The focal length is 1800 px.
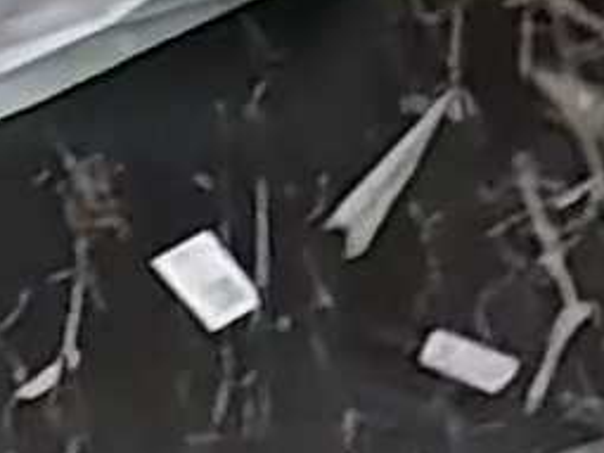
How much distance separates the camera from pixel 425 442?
0.80 metres

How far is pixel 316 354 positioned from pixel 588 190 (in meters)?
0.17

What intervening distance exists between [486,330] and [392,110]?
129 mm

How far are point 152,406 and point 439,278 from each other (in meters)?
0.15

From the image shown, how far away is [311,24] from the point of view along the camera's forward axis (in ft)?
3.08

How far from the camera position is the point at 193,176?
34.95 inches

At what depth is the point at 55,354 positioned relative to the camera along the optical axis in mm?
820

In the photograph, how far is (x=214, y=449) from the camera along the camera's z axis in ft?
2.60

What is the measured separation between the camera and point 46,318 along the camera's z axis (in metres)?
0.83

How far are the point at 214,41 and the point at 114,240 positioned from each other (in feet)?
0.45

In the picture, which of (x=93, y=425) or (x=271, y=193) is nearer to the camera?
(x=93, y=425)

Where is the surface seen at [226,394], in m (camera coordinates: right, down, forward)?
(-0.034, 0.075, 0.809)

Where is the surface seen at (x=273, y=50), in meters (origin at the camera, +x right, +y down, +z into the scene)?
(-0.015, -0.091, 0.931)

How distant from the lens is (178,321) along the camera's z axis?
0.84 meters

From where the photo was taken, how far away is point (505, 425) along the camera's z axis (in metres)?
0.81

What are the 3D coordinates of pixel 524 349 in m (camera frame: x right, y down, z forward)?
(0.101, 0.056, 0.836)

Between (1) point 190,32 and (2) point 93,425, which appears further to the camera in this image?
(1) point 190,32

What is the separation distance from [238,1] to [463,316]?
0.21 m

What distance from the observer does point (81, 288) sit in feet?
2.77

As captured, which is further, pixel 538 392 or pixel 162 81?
pixel 162 81

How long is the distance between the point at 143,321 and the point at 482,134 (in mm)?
199
